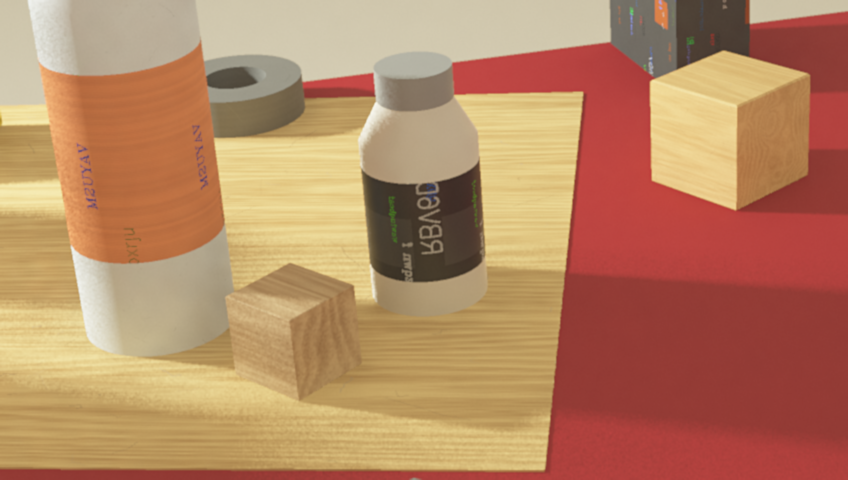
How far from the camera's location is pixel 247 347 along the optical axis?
2.126 ft

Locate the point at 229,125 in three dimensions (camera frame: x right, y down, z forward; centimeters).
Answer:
(-9.6, -5.6, 87.1)

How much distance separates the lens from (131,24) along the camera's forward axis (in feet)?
2.041

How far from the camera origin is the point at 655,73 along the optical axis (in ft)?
2.968

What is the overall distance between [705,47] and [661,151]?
0.117 m

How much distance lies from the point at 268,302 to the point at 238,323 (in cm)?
1.6

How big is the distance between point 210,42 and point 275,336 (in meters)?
3.094

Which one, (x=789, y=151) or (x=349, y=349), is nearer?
(x=349, y=349)

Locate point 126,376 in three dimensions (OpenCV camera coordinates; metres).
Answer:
(-0.112, 0.051, 0.665)

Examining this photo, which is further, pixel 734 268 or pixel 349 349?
pixel 734 268

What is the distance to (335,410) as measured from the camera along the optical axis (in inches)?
24.89

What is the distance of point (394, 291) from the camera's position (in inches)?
27.21

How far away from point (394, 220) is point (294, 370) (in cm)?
7.7

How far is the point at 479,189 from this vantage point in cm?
68.6

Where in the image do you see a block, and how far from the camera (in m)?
(294, 330), 0.628 m

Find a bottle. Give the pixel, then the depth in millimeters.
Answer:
(422, 190), 668 millimeters

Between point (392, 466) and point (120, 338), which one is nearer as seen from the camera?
point (392, 466)

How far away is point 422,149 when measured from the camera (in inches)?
26.08

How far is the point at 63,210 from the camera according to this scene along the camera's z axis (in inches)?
31.83
